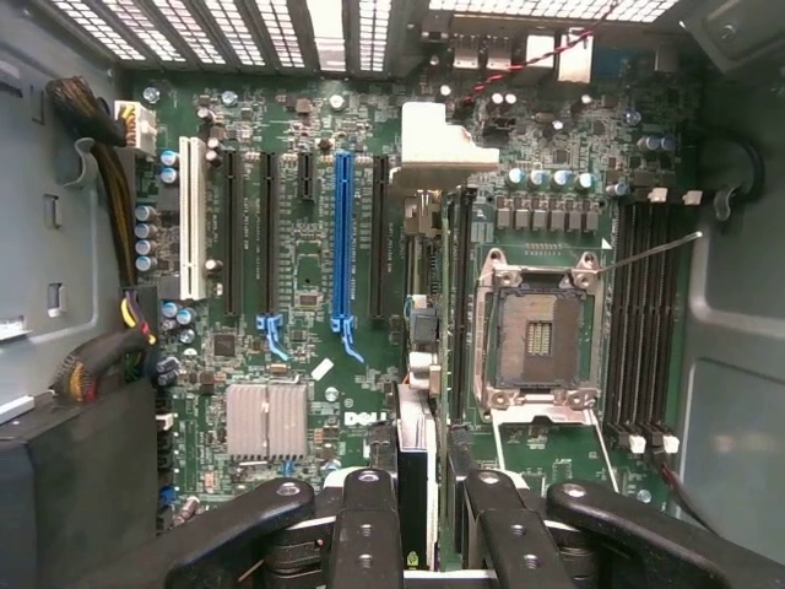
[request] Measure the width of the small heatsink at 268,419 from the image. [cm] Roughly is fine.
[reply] roughly 4 cm
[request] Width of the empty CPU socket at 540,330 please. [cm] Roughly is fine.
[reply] About 5 cm.
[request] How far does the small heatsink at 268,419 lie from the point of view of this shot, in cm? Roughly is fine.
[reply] About 27 cm from the camera.
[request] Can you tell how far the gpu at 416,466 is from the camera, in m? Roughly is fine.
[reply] It's roughly 0.13 m from the lens.
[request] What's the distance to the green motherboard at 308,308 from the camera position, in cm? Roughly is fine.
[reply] The camera is 28 cm from the green motherboard at 308,308.
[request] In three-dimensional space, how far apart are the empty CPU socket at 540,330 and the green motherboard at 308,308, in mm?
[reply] approx 136 mm
